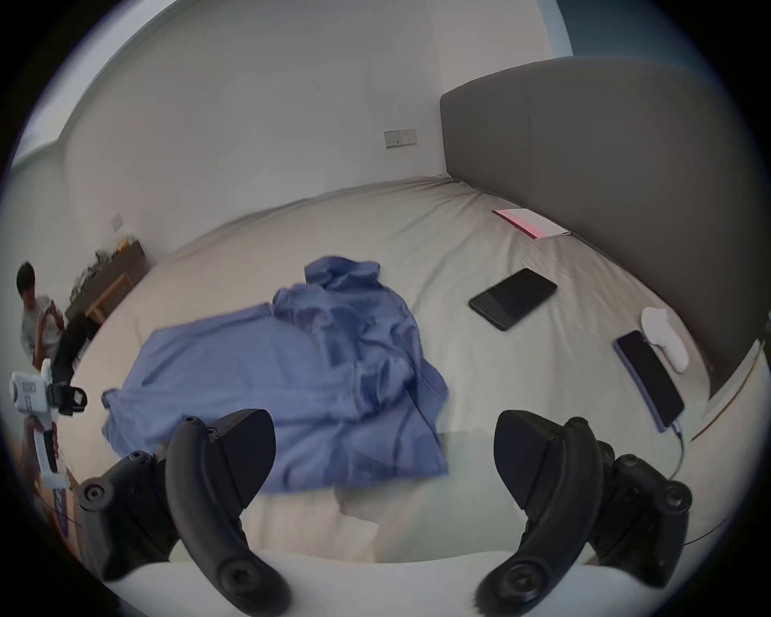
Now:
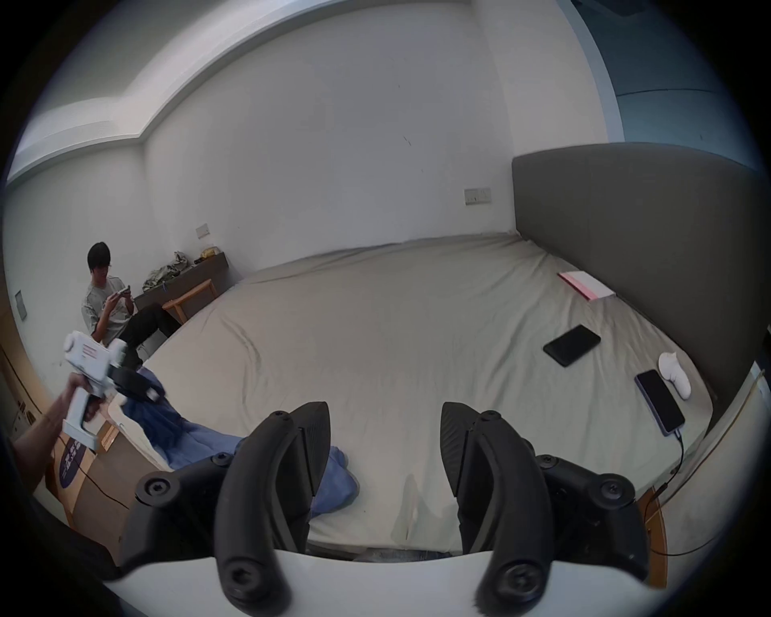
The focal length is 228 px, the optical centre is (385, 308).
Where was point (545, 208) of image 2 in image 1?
[477, 143]
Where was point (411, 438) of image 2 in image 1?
hidden
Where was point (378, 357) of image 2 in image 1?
[239, 336]
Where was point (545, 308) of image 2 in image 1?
[474, 249]
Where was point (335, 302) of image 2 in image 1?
[222, 272]
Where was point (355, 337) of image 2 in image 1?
[225, 312]
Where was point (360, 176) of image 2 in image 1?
[265, 130]
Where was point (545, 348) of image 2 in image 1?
[471, 304]
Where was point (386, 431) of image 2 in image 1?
hidden
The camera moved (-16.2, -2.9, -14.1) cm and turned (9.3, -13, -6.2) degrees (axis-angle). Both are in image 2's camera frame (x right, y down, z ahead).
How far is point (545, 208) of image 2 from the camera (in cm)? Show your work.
In image 1: (477, 143)
Lens distortion: too large to triangulate
Estimated depth: about 87.7 cm
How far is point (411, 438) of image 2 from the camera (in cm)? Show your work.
In image 1: hidden, so can't triangulate
Estimated depth: about 32.8 cm
